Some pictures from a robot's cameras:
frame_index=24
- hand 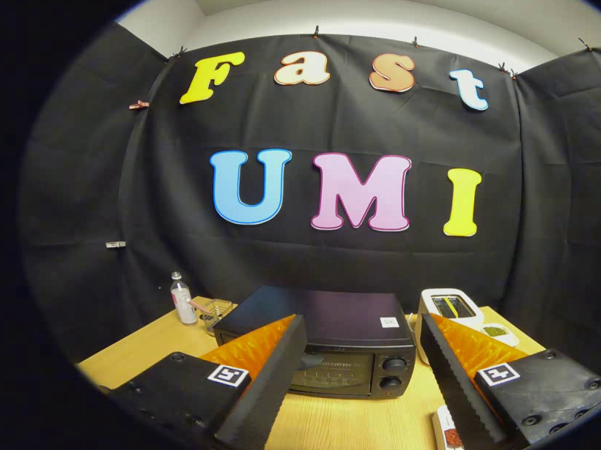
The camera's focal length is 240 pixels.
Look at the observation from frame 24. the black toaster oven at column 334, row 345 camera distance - 0.314 metres.
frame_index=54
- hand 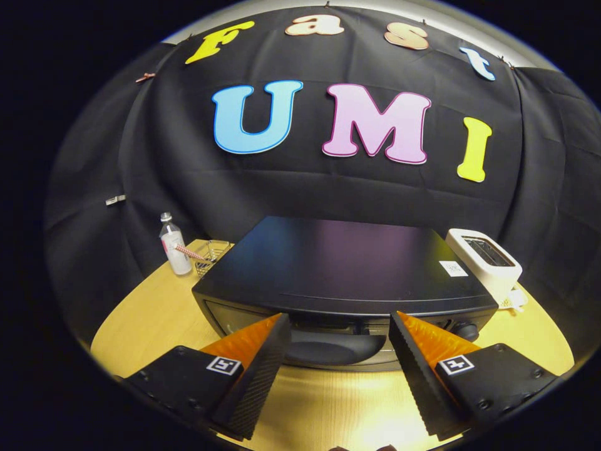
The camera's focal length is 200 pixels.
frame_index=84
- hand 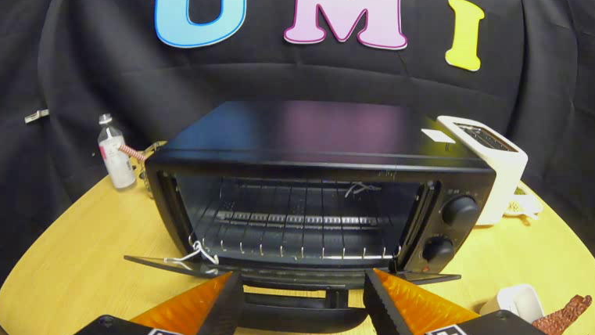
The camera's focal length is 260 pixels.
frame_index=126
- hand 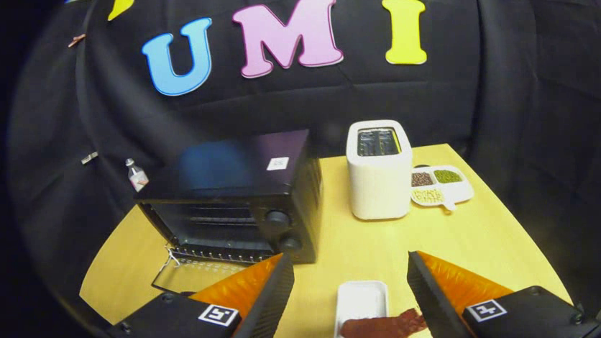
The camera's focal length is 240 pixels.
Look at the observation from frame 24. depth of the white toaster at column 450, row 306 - 0.447 metres.
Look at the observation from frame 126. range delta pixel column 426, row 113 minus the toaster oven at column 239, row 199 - 0.472 metres.
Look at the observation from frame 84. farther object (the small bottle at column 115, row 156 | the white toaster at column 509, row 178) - The small bottle.
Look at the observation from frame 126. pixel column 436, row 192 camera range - 0.456 metres.
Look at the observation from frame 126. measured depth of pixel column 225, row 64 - 0.736 metres.
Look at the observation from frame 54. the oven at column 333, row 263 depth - 0.231 metres.
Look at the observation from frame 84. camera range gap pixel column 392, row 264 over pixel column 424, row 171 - 0.079 metres.
